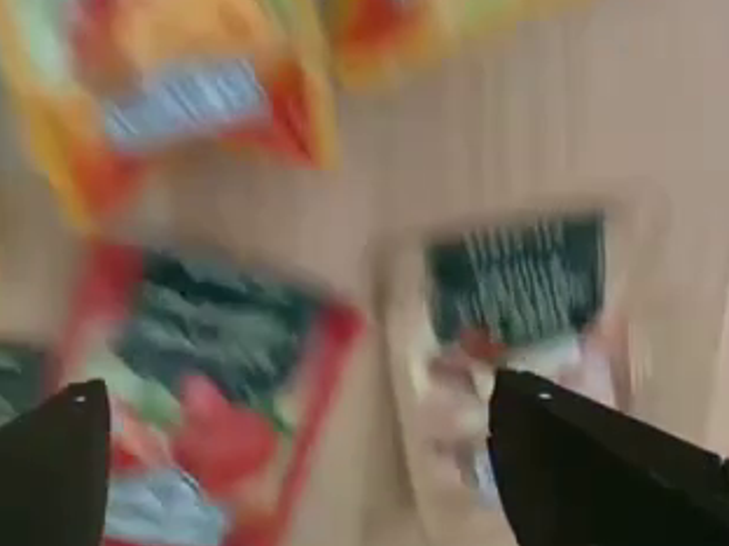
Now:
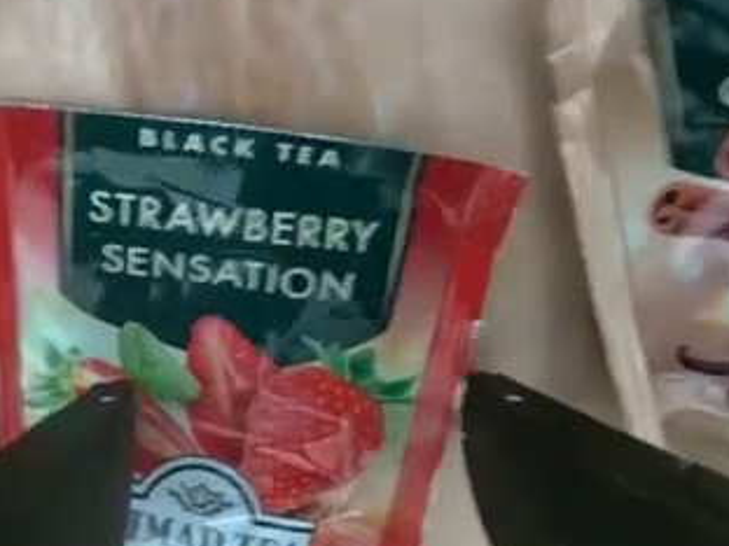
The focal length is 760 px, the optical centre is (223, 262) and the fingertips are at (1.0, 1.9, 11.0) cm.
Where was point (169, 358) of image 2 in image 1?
[167, 398]
